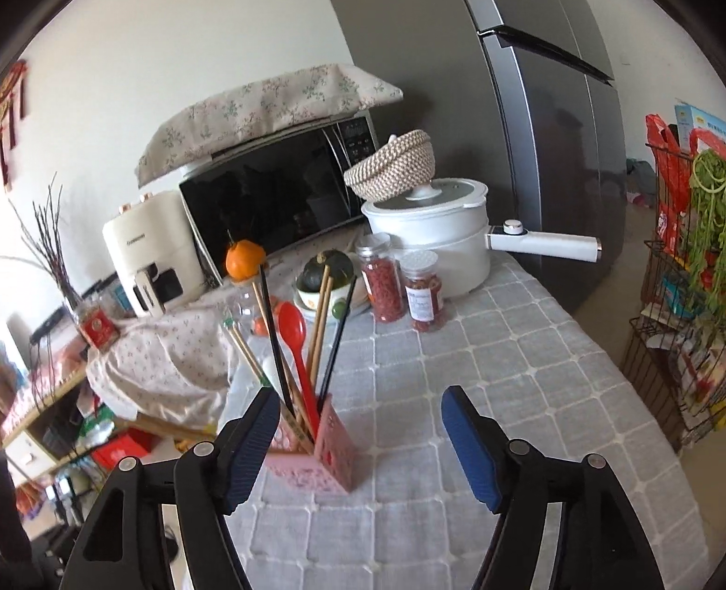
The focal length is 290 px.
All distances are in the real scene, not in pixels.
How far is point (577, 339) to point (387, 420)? About 301 mm
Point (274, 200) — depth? About 580 mm
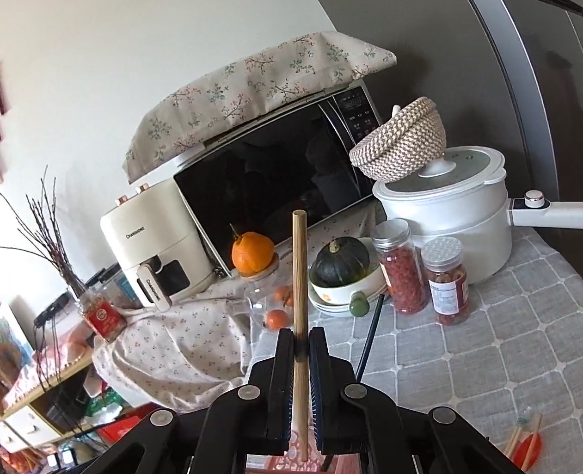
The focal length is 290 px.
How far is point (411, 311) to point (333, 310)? About 131 mm
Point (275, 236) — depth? About 608 mm
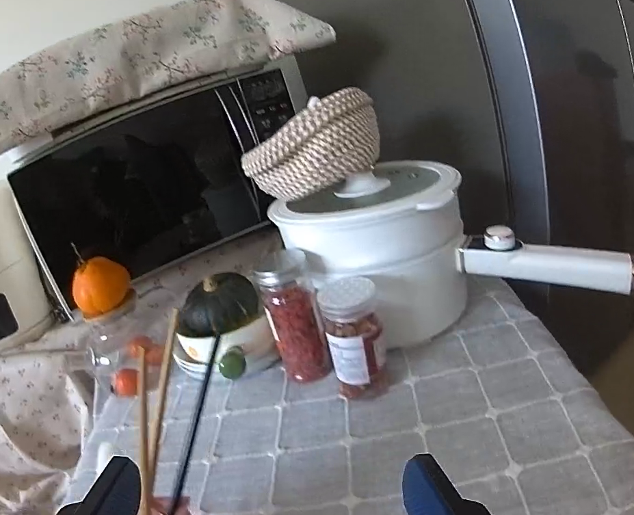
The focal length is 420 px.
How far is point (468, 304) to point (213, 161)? About 418 mm
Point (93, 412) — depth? About 574 mm
